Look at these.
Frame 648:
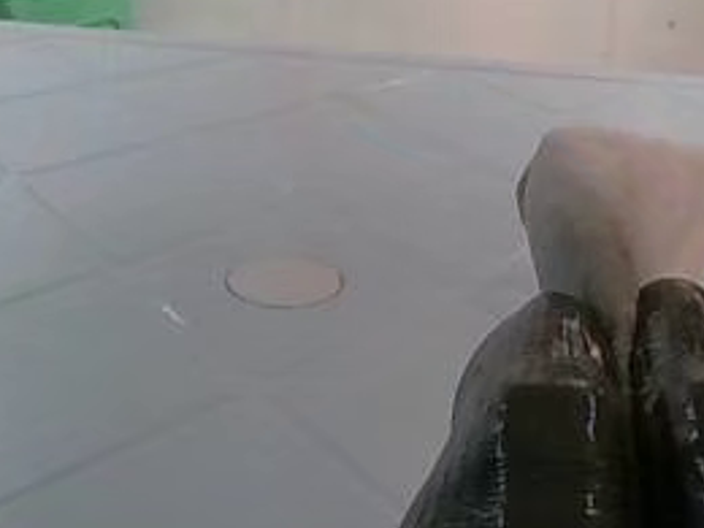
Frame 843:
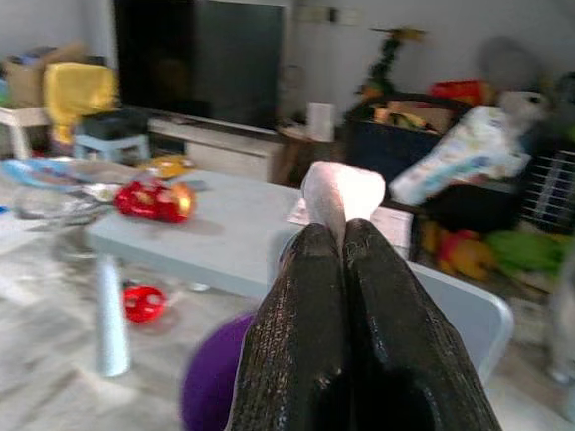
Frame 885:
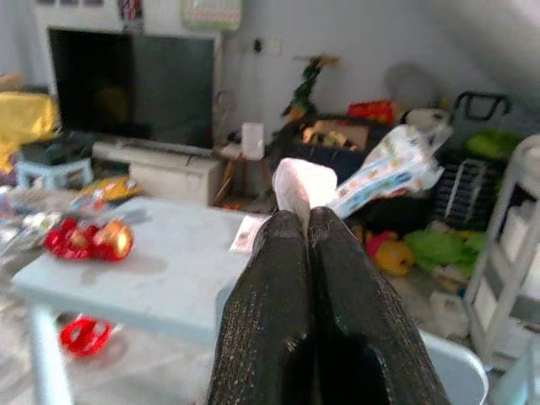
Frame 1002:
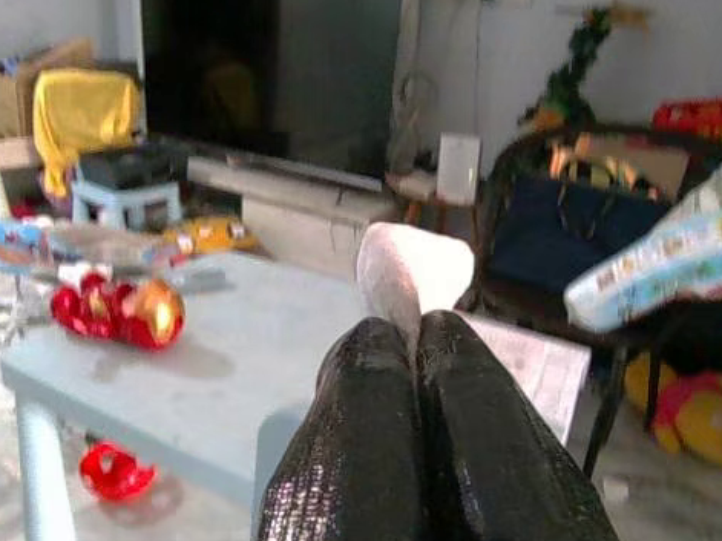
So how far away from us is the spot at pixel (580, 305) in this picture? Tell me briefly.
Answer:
1.22 m from the camera.
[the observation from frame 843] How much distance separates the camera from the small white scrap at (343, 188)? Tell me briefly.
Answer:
About 0.10 m from the camera.
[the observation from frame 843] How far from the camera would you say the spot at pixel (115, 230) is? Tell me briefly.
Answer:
Roughly 0.98 m.
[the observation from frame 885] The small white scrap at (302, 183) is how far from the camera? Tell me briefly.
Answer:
I'd say 0.10 m.
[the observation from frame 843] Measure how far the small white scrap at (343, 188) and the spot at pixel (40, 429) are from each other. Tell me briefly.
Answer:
1.22 m or so.
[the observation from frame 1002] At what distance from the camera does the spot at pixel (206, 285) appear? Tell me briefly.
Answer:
About 1.08 m.
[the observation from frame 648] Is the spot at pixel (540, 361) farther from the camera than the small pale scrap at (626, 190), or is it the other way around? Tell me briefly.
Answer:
I'd go with the small pale scrap at (626, 190).
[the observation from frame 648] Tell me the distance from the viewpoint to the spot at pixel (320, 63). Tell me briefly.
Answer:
The depth is 0.84 m.
